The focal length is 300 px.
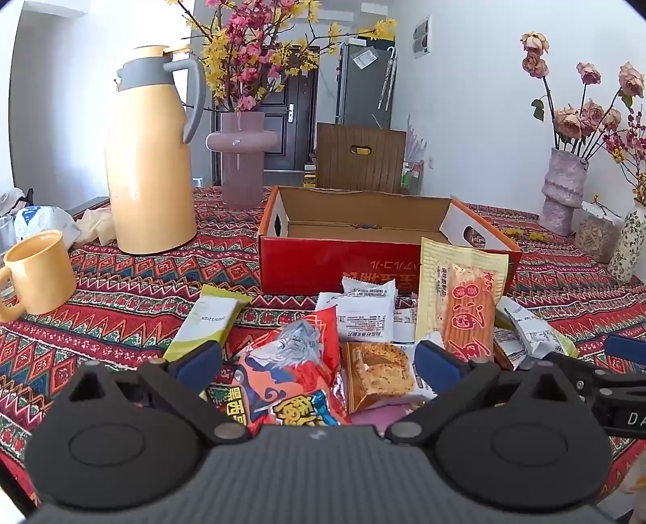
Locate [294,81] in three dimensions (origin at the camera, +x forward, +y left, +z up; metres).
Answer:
(4.037, 0.373, 2.919)

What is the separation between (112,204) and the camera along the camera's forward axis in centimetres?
36.3

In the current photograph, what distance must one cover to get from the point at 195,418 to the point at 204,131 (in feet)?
11.133

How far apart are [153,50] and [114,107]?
9.6cm

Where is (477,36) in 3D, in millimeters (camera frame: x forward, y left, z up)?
(1078, -845, 1240)

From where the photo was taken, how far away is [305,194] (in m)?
0.499

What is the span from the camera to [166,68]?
30.9 centimetres

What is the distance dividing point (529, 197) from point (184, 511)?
1.288 m

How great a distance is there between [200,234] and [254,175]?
0.609ft

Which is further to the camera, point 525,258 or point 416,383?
point 525,258

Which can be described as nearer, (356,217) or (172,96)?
(172,96)

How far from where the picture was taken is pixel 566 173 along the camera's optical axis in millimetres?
571

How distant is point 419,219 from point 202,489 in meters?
0.545

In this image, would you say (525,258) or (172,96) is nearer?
(172,96)

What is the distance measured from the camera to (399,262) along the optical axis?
31.4cm

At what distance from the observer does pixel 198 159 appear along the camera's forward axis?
9.145ft

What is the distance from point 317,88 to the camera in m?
4.117

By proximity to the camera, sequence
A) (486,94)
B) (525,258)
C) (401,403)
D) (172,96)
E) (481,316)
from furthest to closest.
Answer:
(486,94)
(525,258)
(172,96)
(481,316)
(401,403)

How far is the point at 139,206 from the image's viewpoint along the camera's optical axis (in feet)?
1.184

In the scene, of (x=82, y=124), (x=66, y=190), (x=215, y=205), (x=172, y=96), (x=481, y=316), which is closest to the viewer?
(x=481, y=316)

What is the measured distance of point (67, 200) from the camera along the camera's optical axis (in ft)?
7.978

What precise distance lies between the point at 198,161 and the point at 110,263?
2.821 meters

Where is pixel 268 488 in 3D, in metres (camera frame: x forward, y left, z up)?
(0.042, 0.009, -0.038)
